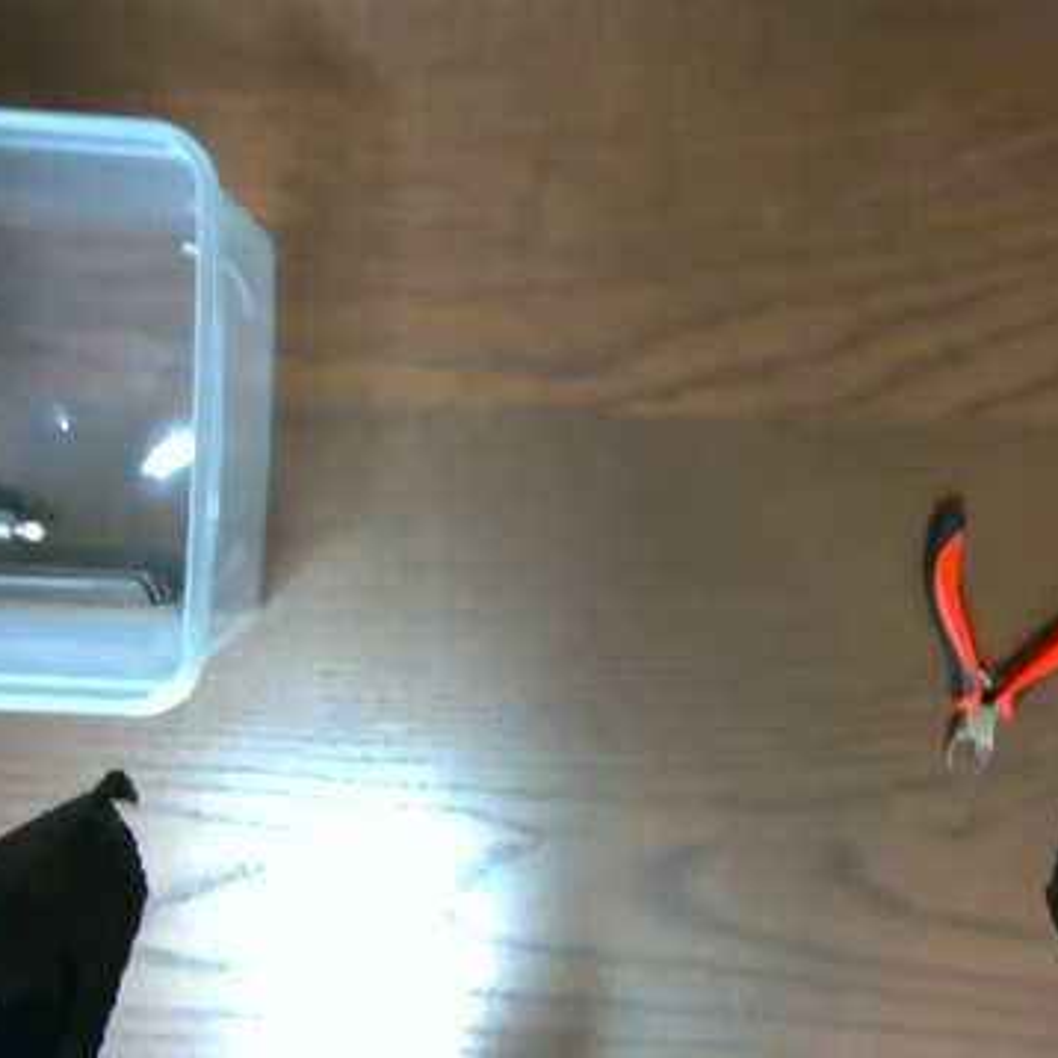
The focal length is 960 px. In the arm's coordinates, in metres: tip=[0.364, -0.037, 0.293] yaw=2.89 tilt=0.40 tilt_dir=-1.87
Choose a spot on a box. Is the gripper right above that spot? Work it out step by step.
Box: pixel (81, 299)
Going straight down, the gripper lands at: (576, 581)
Gap right in the picture: about -0.204 m
Gap up in the picture: about 0.115 m
Picture right, in the arm's axes = (cos(yaw), sin(yaw)) = (cos(2.89), sin(2.89)) = (-0.969, 0.249)
Picture up, in the arm's axes = (-sin(yaw), cos(yaw)) = (-0.249, -0.969)
Move = gap right * picture right + gap up * picture up = -0.204 * (-0.969, 0.249) + 0.115 * (-0.249, -0.969) = (0.169, -0.162) m
New position = tip + move = (0.364, -0.037) + (0.169, -0.162) = (0.533, -0.199) m
Distance to move = sqrt(0.169^2 + (-0.162)^2) = 0.234 m
Lined up (within 0.02 m)? 0.234 >= 0.02, so no
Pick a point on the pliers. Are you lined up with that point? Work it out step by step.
Pliers: pixel (988, 693)
Going straight down, the gripper lands at: (576, 581)
Gap right in the picture: about 0.173 m
Gap up in the picture: about -0.046 m
Picture right, in the arm's axes = (cos(yaw), sin(yaw)) = (cos(2.89), sin(2.89)) = (-0.969, 0.249)
Picture up, in the arm's axes = (-sin(yaw), cos(yaw)) = (-0.249, -0.969)
Move = gap right * picture right + gap up * picture up = 0.173 * (-0.969, 0.249) + (-0.046) * (-0.249, -0.969) = (-0.156, 0.088) m
New position = tip + move = (0.364, -0.037) + (-0.156, 0.088) = (0.208, 0.051) m
Distance to move = sqrt((-0.156)^2 + 0.088^2) = 0.179 m
Lined up (within 0.02 m)? 0.179 >= 0.02, so no
